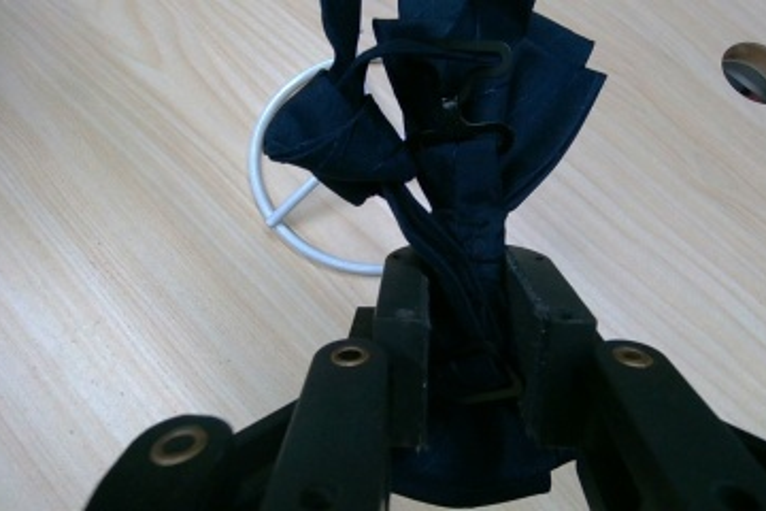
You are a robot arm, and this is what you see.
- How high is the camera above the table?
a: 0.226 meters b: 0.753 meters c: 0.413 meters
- a
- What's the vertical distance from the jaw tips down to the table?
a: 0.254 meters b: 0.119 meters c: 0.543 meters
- b
